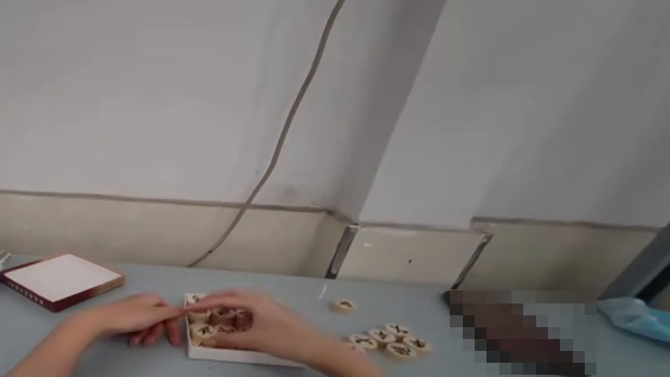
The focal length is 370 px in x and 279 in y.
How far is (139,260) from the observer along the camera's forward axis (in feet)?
1.82

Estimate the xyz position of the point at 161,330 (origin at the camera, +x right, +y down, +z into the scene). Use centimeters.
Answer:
(-15.5, 19.1, 34.3)

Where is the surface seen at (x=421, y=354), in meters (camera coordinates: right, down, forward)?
(0.087, 0.224, 0.449)

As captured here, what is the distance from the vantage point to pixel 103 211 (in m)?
0.54

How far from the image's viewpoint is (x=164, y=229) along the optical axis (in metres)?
0.57

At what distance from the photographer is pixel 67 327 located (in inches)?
9.59

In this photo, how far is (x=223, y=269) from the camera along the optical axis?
0.61m

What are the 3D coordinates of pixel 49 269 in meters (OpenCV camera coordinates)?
(-0.344, 0.129, 0.392)

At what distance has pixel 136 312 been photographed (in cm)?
30.3

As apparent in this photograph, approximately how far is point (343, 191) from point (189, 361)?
43.4cm

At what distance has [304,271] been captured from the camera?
26.46 inches

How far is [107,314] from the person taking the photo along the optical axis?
28.1cm

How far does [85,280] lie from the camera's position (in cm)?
38.3
